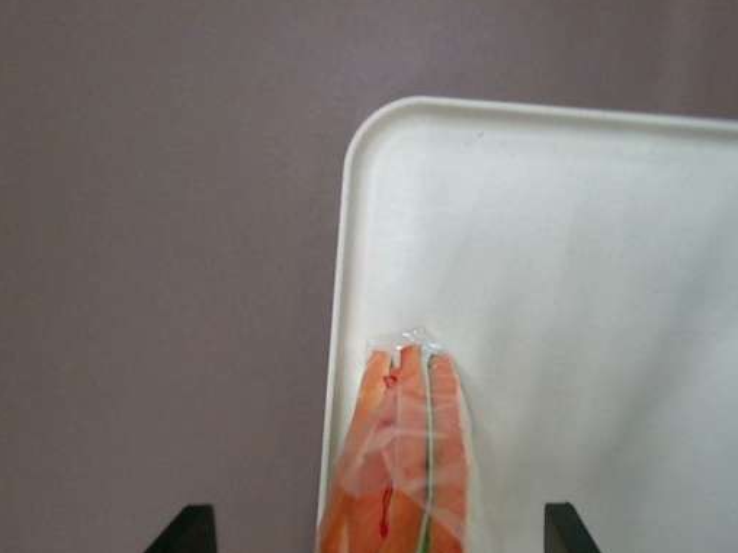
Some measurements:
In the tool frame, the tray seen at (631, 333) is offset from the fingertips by 11 centimetres to the right, 3 centimetres up and 10 centimetres forward.
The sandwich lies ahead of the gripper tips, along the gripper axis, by 5 centimetres.
